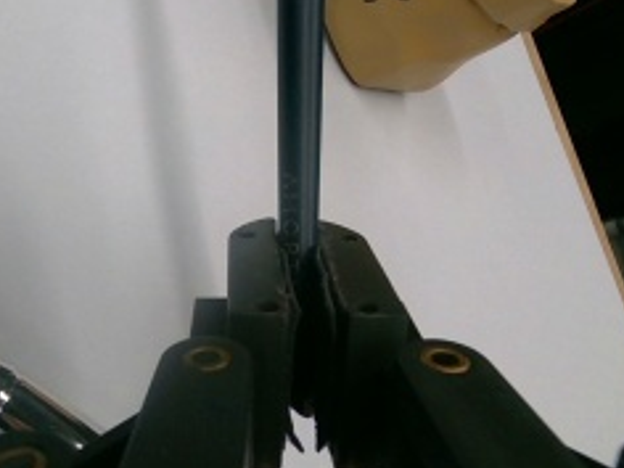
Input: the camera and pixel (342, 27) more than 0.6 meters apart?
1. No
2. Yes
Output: 1
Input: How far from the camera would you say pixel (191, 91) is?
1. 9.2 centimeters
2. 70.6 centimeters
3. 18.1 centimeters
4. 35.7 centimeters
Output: 3
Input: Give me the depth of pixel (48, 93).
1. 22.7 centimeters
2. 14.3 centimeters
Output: 2
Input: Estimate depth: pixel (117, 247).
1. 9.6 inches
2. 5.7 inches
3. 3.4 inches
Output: 2
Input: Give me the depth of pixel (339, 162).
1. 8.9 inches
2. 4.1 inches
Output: 1
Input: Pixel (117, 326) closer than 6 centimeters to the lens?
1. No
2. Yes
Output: 1
